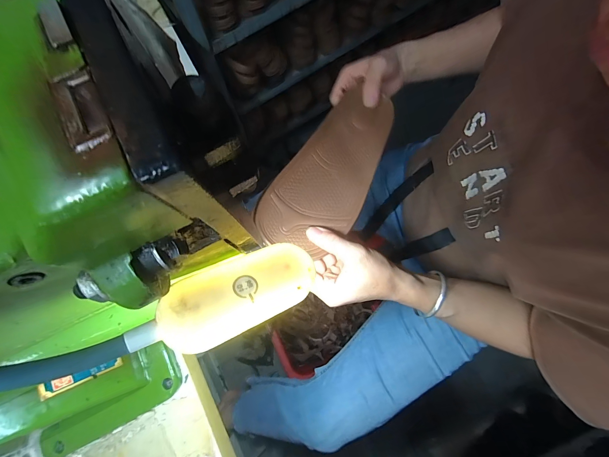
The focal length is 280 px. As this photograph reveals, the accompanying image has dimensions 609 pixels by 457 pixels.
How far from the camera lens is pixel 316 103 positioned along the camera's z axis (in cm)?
118.8

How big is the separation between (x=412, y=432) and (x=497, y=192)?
38.17 inches

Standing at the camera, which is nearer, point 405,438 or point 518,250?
point 518,250

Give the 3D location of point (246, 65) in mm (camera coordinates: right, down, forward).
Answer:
(-162, -458, 785)

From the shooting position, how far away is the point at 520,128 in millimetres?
229

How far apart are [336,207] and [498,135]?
164 mm

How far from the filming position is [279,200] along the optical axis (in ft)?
0.972

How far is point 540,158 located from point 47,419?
49.5 cm

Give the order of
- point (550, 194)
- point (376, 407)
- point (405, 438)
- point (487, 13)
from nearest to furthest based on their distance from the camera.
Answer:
point (550, 194) < point (487, 13) < point (376, 407) < point (405, 438)

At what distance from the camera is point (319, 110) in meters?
1.276

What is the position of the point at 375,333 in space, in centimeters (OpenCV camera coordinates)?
(12.8, 18.9, 50.2)

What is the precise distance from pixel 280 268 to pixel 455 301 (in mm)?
257

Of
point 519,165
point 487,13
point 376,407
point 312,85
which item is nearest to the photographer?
point 519,165

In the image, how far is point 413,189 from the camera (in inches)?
18.92

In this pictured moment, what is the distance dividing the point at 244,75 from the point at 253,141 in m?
0.298

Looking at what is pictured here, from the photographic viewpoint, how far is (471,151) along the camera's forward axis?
0.294 meters

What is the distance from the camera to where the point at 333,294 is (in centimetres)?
27.8

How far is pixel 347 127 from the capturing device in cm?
34.1

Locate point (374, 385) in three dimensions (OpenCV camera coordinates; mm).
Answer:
(116, 260, 462)

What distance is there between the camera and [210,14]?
25.03 inches

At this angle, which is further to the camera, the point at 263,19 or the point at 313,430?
the point at 263,19

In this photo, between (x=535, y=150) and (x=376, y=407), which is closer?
(x=535, y=150)

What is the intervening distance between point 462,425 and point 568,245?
101.7cm
